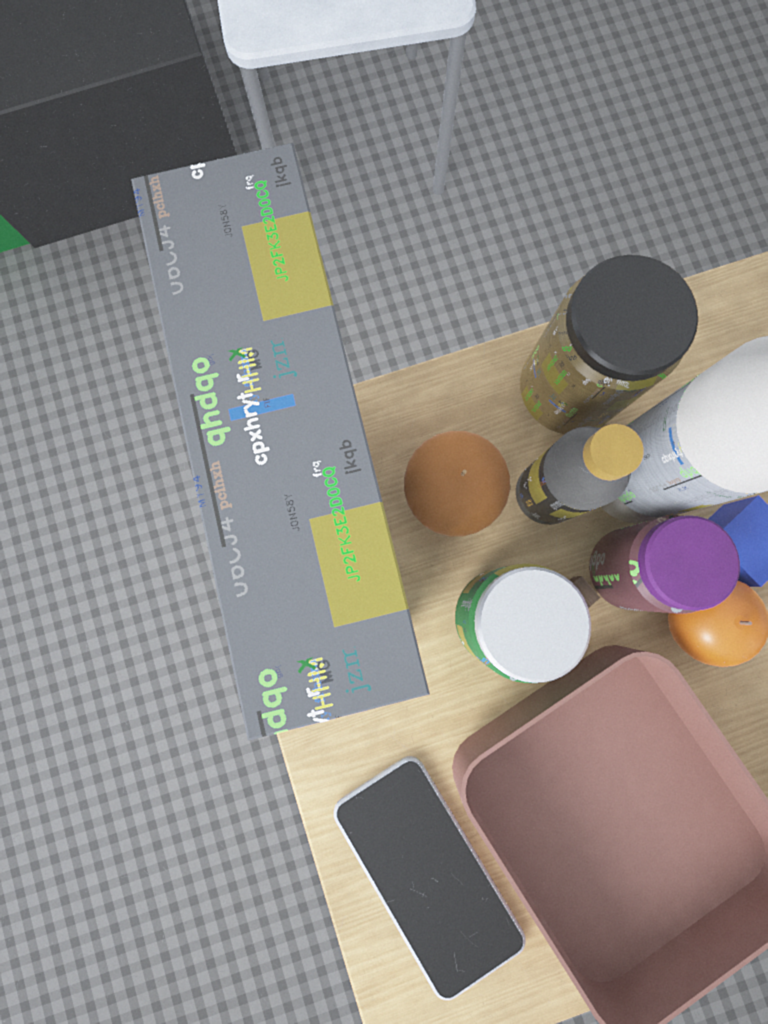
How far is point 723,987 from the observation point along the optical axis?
4.131 feet

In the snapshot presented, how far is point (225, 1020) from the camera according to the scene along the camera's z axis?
125.4 cm

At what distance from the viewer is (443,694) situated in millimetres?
467

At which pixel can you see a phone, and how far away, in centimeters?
(429,877), 44.2 centimeters

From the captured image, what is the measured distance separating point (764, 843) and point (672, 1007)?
5.27 inches

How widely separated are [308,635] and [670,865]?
413 mm

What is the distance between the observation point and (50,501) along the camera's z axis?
4.586ft

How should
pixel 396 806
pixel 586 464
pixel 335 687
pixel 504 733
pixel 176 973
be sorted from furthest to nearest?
pixel 176 973 → pixel 396 806 → pixel 504 733 → pixel 586 464 → pixel 335 687

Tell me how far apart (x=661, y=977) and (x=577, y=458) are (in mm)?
364

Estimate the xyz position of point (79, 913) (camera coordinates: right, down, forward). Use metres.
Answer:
(-0.644, 0.849, 1.281)

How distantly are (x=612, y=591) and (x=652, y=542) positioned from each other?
73mm

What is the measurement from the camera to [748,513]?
1.436 ft

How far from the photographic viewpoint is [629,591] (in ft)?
1.341

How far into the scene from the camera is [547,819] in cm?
45.2

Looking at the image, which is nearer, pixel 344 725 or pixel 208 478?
pixel 208 478

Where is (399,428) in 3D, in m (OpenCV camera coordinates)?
(0.013, -0.068, 0.495)

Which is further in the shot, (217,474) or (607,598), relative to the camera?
(607,598)

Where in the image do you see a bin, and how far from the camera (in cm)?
[625, 833], 45.1 cm

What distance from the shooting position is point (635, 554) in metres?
0.394
